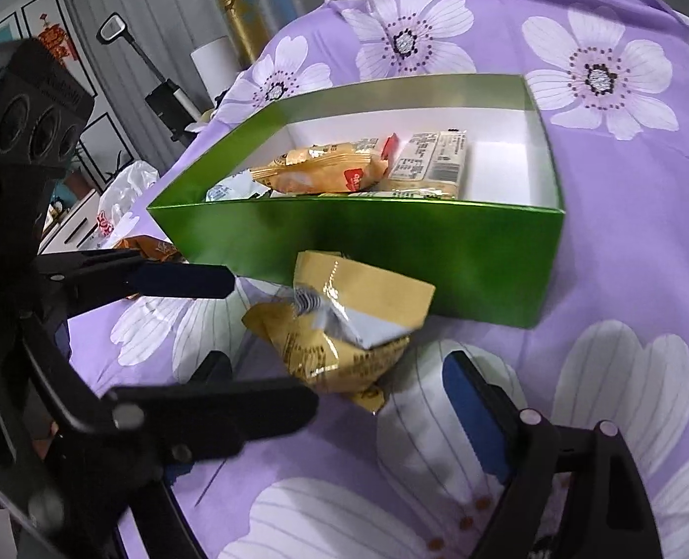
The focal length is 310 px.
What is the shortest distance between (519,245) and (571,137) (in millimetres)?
251

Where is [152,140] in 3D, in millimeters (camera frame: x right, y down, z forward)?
(-1337, -963, 1633)

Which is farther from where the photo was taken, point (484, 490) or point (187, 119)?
point (187, 119)

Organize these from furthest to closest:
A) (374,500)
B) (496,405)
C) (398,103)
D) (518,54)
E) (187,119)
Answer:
(187,119)
(518,54)
(398,103)
(374,500)
(496,405)

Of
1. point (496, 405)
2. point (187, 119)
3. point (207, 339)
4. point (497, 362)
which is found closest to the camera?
point (496, 405)

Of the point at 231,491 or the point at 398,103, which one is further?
the point at 398,103

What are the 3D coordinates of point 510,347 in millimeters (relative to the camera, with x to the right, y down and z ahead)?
(77, 32, 124)

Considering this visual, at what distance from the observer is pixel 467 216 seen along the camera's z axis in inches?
3.75

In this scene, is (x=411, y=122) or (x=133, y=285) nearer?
(x=133, y=285)

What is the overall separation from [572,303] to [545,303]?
0.016 m

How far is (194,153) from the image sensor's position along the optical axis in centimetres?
48.0

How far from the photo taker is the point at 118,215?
623 mm

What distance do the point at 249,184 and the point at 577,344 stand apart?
246 millimetres

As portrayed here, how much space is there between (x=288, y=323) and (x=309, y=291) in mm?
21

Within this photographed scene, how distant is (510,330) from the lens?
13.0 cm

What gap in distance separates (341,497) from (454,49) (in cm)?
51.0

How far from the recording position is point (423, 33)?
335 millimetres

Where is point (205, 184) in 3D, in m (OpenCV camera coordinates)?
(-0.129, -0.088, 0.250)

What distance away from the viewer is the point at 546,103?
0.281 m

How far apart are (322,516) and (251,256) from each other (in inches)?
5.97

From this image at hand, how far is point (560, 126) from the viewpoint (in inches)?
9.41

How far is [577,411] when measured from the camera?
0.301ft

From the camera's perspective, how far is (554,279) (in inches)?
5.44
